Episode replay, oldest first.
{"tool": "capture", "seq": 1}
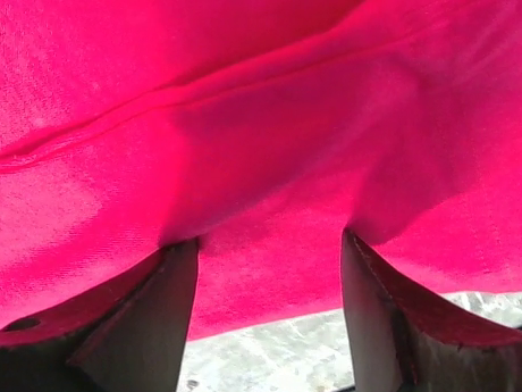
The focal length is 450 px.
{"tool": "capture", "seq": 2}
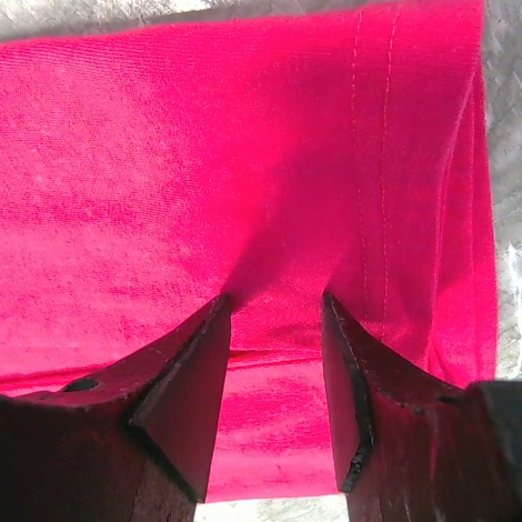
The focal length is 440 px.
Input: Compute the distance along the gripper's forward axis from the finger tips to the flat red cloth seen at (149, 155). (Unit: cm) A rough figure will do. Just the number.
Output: 2
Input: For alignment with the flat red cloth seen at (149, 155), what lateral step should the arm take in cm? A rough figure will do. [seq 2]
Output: 3 left
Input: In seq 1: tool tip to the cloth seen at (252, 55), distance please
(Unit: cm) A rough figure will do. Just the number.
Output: 7
